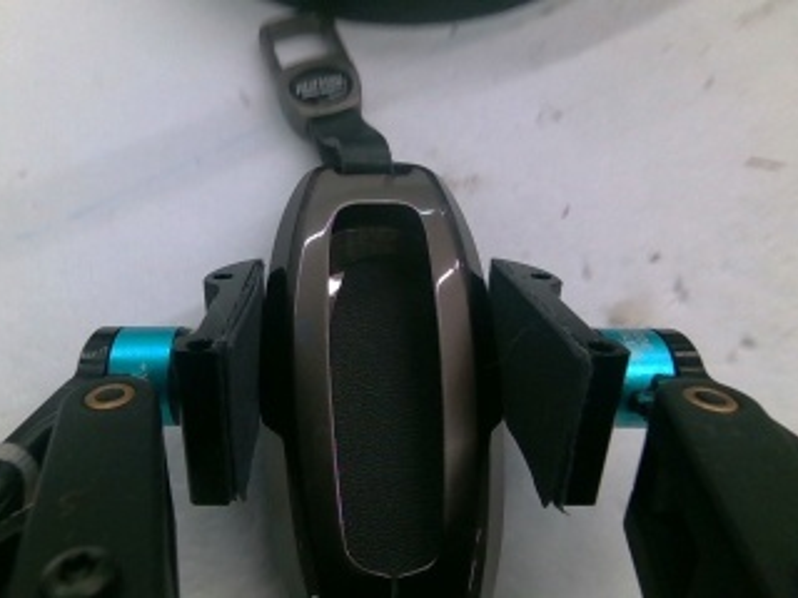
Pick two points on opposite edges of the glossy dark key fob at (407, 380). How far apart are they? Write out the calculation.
Physical size ≈ 3.9 cm
Edge pixels: (264, 384), (491, 378)
Size in pixels = √((491 − 264)² + (384 − 378)²) = 227 px
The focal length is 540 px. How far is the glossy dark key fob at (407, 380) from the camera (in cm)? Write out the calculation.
Distance = focal length × physical size / size in pixels = 540 × 3.9 / 227 = 9.3 cm
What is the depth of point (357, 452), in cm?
8.7
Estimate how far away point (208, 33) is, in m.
0.156
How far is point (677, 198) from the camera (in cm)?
13.1
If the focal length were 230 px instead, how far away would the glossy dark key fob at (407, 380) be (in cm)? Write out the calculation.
Distance = focal length × physical size / size in pixels = 230 × 3.9 / 227 = 4.0 cm
